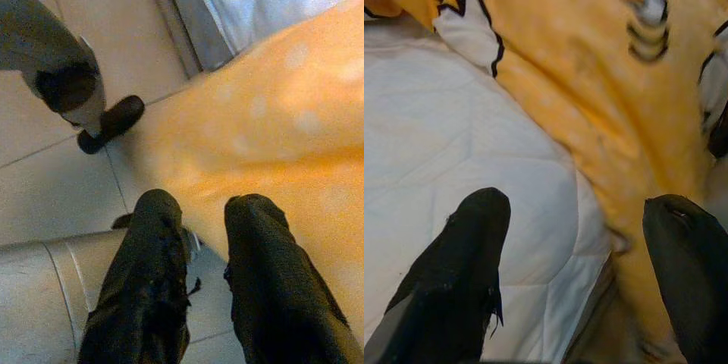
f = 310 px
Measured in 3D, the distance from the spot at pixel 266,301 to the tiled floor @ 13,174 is 80.9 cm.
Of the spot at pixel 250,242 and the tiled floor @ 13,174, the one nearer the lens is the spot at pixel 250,242.
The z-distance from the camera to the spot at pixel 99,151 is 71.8 cm.
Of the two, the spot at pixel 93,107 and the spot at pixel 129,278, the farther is the spot at pixel 93,107.
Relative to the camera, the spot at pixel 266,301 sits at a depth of 6.3 cm.
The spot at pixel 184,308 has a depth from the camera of 7.1 cm.
